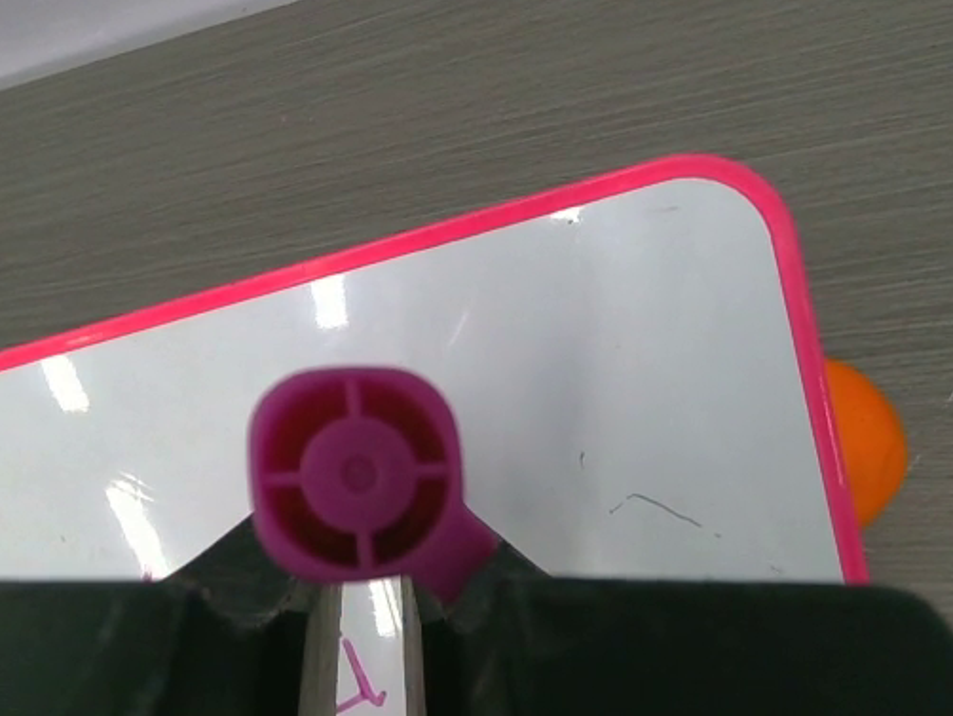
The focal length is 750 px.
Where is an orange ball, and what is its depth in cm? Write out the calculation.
Location: (866, 420)
Endpoints: (859, 373), (885, 505)
Apparent span = sqrt((885 - 859)^2 + (505 - 373)^2) = 135 px
True span: about 4.7 cm
Distance from the camera = focal length * true span / apparent span = 750 * 4.7 / 135 = 26.1 cm
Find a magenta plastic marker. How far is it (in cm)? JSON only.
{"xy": [355, 470], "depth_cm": 6.4}
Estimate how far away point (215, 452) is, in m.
0.21
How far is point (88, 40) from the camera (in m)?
0.61
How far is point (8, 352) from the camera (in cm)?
21.9
